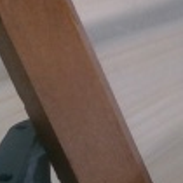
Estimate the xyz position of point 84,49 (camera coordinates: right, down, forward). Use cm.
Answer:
(-0.2, -0.9, 8.8)

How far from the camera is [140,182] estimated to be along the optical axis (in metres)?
0.088

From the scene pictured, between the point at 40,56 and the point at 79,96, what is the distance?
1.2cm

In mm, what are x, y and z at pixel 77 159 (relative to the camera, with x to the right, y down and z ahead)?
(-3, 15, 80)

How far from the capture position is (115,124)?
3.51 inches

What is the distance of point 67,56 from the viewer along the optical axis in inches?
3.36

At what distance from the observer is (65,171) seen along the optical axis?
81 mm

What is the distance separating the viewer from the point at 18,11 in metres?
0.081

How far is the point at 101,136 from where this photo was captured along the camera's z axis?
3.39 inches

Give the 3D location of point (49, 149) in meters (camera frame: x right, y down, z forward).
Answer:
(-0.009, 0.013, 0.082)

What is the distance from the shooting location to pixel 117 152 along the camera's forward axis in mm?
87

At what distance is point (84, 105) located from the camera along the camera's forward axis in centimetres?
8.5

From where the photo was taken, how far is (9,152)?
0.081 metres
